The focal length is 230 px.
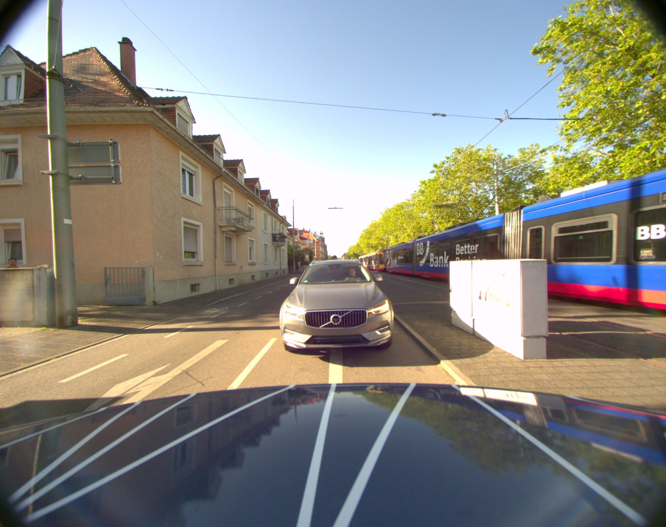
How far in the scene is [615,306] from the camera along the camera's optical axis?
5.76 meters

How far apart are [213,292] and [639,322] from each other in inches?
644

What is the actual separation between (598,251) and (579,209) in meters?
1.50

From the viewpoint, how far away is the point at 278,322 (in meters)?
3.87

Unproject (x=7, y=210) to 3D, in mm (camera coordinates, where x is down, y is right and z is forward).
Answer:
(-2170, -12874, 9225)

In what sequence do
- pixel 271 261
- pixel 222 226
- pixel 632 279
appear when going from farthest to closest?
1. pixel 271 261
2. pixel 222 226
3. pixel 632 279

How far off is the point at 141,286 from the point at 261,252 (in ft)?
46.0

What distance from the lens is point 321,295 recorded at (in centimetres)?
436

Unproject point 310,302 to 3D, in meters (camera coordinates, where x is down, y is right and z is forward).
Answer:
(0.61, -0.41, 3.93)

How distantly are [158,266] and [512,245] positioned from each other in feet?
45.9

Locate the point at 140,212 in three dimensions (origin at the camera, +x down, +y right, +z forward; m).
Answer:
(-2.10, -7.64, 9.19)

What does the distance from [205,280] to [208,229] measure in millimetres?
2901

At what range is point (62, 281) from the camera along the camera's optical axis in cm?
583

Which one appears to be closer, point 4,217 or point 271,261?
point 4,217

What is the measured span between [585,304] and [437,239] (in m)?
9.26

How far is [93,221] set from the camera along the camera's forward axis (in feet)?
30.2

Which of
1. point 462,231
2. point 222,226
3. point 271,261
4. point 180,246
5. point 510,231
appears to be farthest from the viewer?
point 271,261

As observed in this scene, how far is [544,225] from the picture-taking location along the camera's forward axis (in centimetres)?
751

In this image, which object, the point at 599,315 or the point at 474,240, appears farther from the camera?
the point at 474,240

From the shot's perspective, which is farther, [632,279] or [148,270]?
[148,270]

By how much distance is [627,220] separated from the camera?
5.55 m

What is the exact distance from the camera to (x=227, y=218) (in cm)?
1444

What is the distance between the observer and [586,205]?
6.35 m
